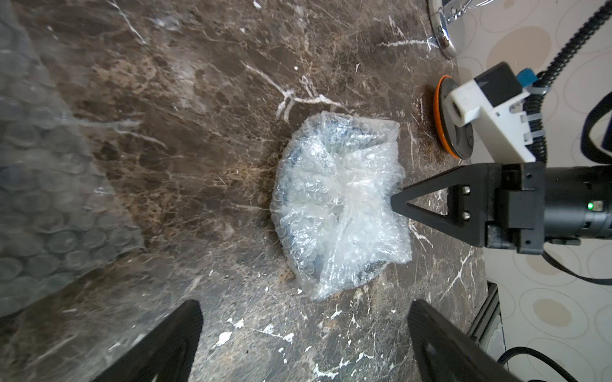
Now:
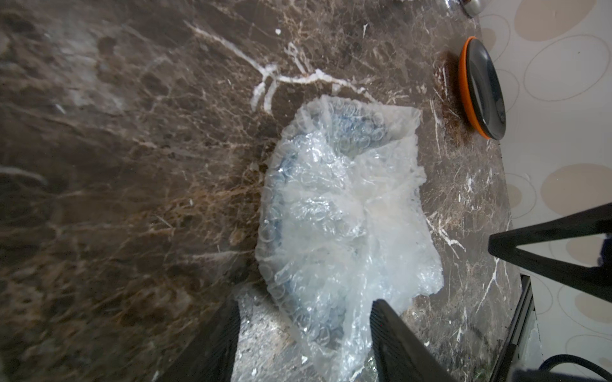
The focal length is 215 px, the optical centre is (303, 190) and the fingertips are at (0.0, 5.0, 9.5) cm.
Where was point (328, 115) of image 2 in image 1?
[324, 125]
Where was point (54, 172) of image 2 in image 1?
[170, 143]
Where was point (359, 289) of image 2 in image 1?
[335, 239]
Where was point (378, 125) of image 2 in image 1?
[365, 133]
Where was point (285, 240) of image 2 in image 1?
[288, 202]
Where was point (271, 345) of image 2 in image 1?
[278, 275]
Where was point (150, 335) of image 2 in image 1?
[210, 247]
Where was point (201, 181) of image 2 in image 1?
[243, 159]
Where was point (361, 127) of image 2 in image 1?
[352, 134]
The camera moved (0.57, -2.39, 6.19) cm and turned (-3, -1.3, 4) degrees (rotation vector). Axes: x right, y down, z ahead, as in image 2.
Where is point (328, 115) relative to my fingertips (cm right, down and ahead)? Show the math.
In image 1: (324, 125)
Lens distortion: small
With the camera's turn undone = (324, 125) rotated by (3, 1.3, -4) degrees = (324, 111)
Parallax in x = 324 - 328 = -4 px, too small to triangulate
Depth by eye: about 12.7 cm
Right of the camera: about 1.5 cm
Down from the camera: about -4.2 cm
From the fingertips = (right, down, depth) - fingertips = (1.5, -4.2, 12.7) - (0.0, 5.0, 9.5) = (1.5, -9.2, 3.2) cm
Between the fingers? no
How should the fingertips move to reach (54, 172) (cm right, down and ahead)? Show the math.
In image 1: (170, 143)
Lens distortion: small
With the camera's turn undone = (170, 143) rotated by (3, 1.3, -4) degrees = (172, 141)
Parallax in x = 172 - 54 = 118 px
Pixels from centre = 172 - 303 = -131 px
Depth = (focal length * move right - pixels from centre * move ahead) / parallax = (215 * 0.57 - (-131) * 6.19) / 118 = (122.55 - (-810.89)) / 118 = 933.44 / 118 = 7.9 cm
Right of the camera = (x - centre x) * depth / focal length = (54 - 303) * 7.9 / 215 = -9.1 cm
Down from the camera = (y - centre y) * depth / focal length = (172 - 190) * 7.9 / 215 = -0.7 cm
From the fingertips = (right, down, depth) - fingertips = (-9.1, -0.7, 7.9) - (0.0, 5.0, 9.5) = (-9.1, -5.7, -1.6) cm
Between the fingers? no
